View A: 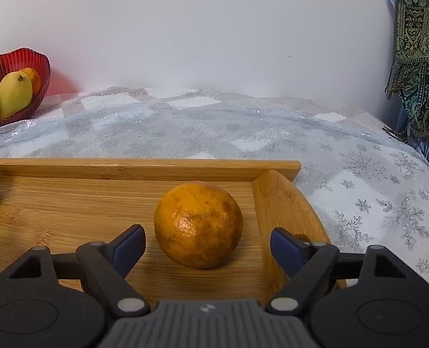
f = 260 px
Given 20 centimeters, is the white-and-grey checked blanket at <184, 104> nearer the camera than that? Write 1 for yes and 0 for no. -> 0
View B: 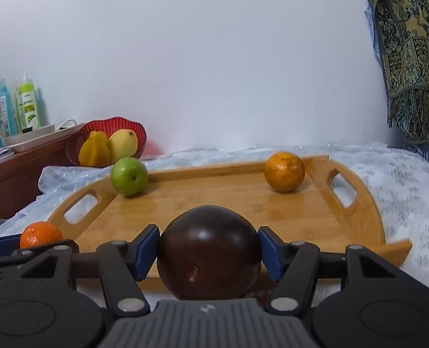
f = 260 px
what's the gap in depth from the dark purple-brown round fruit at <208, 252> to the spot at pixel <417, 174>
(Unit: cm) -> 23.7 centimeters
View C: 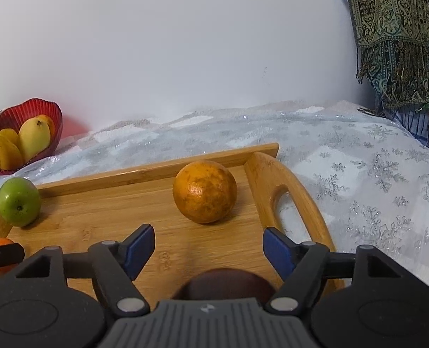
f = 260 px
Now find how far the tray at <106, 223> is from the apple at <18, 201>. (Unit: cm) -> 11.1 centimeters
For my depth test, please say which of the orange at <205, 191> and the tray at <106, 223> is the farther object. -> the tray
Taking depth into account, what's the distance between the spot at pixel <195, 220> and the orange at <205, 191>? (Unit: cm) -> 2.9 centimeters
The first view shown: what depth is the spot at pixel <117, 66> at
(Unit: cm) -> 49.4 centimeters
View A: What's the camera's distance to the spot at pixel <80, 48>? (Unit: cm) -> 46.5 centimeters
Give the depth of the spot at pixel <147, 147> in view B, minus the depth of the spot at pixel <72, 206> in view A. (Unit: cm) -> 58.9 centimeters
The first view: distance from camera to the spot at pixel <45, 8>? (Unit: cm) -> 39.8 centimeters
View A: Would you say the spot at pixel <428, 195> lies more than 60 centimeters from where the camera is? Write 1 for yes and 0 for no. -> 0
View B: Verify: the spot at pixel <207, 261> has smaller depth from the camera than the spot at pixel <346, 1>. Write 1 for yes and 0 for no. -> 1
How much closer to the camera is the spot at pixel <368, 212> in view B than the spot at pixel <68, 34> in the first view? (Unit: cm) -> 22.8 centimeters
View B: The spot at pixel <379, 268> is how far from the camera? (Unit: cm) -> 7.3 centimeters
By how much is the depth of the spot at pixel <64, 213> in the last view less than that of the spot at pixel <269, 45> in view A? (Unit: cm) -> 19.6 centimeters
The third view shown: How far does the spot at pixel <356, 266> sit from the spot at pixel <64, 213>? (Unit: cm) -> 29.4 centimeters
